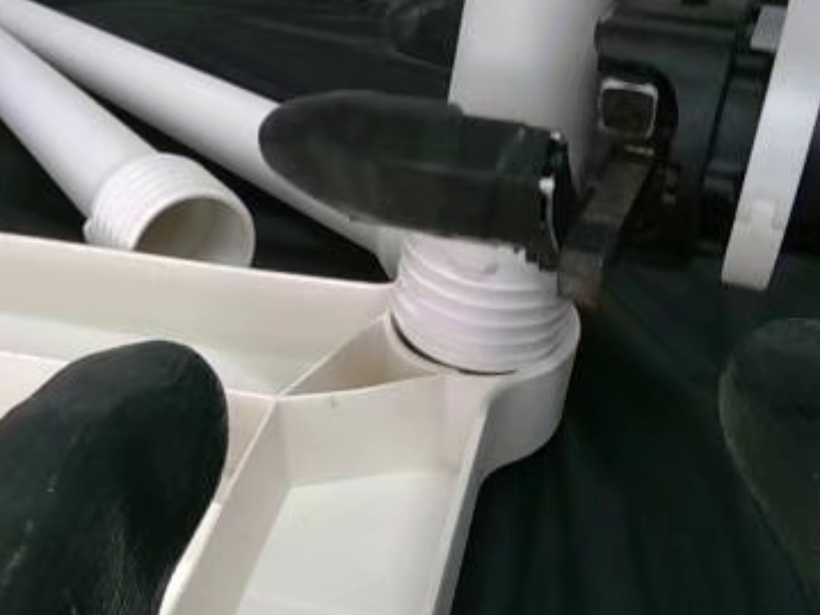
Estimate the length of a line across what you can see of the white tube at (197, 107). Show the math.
Real size ≈ 3.3 cm
Endpoints: (178, 140), (214, 79)
Size in pixels = √((214 − 178)² + (140 − 79)²) = 71 px
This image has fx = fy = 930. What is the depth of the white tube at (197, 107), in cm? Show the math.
Depth = focal length × real size / size in pixels = 930 × 3.3 / 71 = 43.2 cm
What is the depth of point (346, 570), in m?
0.240
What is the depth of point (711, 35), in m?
0.181
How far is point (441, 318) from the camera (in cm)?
25.1
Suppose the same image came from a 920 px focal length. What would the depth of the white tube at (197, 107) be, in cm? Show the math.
Depth = focal length × real size / size in pixels = 920 × 3.3 / 71 = 42.8 cm
